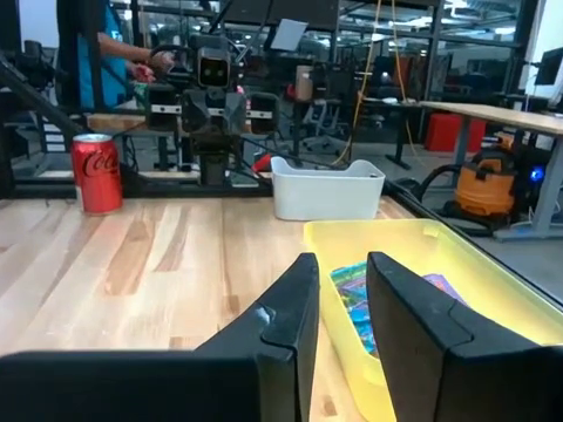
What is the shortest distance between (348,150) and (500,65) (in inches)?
105.93

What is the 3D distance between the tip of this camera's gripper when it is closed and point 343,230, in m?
0.374

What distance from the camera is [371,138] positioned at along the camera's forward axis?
16.175ft

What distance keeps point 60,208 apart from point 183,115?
0.290m

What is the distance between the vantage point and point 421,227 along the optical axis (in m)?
0.493

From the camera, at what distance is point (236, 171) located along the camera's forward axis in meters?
0.795

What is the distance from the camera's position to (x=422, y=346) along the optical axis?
2.71 inches

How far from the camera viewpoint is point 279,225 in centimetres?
62.8

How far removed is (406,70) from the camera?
15.694 feet

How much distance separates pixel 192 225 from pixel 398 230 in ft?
1.039

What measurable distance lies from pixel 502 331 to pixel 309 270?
4.5cm

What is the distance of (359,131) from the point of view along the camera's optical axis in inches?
191.86

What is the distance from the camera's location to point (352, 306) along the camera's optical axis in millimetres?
380

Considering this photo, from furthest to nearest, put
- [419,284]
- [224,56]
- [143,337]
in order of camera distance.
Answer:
[224,56]
[143,337]
[419,284]

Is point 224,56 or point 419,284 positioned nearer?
point 419,284

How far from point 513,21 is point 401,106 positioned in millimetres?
2271

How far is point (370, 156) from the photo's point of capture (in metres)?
4.631

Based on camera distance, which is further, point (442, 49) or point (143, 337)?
point (442, 49)

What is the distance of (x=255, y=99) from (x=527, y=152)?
3.077 metres

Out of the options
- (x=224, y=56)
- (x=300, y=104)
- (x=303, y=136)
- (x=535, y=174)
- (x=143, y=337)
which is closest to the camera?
(x=143, y=337)

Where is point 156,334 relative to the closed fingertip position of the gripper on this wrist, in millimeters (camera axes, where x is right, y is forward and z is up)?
(-137, 263, -98)

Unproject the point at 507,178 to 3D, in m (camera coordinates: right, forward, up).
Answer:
(1.721, 2.765, 0.246)

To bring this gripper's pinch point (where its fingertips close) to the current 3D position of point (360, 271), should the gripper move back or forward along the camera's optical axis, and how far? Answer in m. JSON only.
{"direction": "forward", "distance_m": 0.302}

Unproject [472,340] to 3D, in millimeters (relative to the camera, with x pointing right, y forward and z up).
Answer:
(31, 60, -21)

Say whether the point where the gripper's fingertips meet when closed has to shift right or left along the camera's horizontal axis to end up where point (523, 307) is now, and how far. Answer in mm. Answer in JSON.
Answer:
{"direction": "right", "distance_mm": 212}

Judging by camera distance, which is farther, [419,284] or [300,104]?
[300,104]

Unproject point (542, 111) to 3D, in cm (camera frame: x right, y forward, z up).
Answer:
(249.9, 343.1, 95.1)
